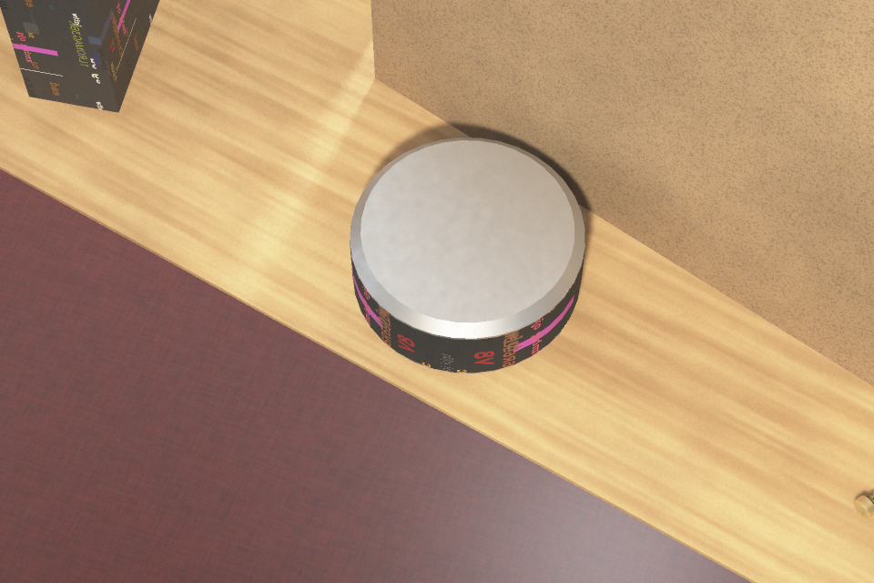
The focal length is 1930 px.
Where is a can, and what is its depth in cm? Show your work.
Location: (467, 255)
Opposite edges: (467, 138), (467, 373)
Size in the image = 373 - 138 = 235 px
Real size ≈ 8.7 cm
Distance from the camera = focal length × real size / size in the image = 1930 × 8.7 / 235 = 71.5 cm
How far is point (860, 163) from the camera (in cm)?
60.6
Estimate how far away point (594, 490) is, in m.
0.679
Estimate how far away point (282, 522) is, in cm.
167.7
